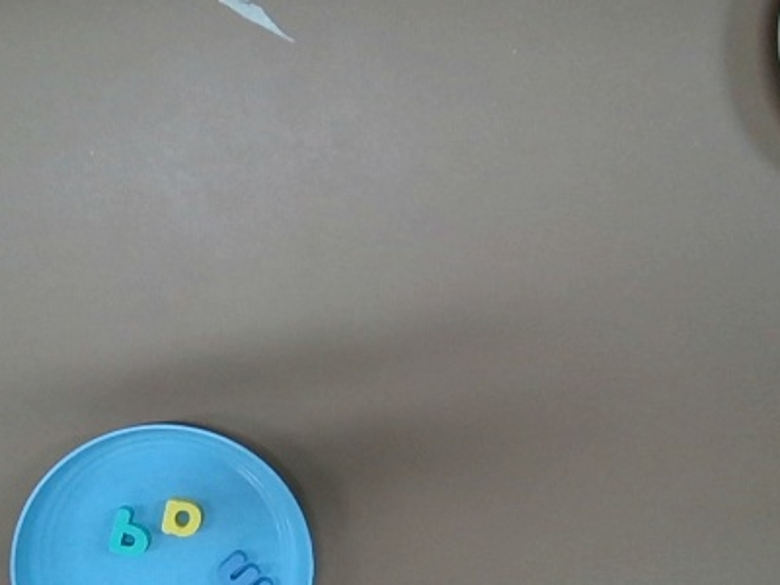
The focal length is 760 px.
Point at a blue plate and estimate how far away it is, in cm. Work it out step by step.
Pixel: (164, 562)
Opposite edges: (10, 567), (312, 567)
Apparent size = 312 - 10 = 302 px
True size ≈ 19.8 cm
Depth = focal length × true size / apparent size = 760 × 19.8 / 302 = 49.8 cm
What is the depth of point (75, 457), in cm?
48.4
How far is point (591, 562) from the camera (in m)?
0.538
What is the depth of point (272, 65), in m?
0.486
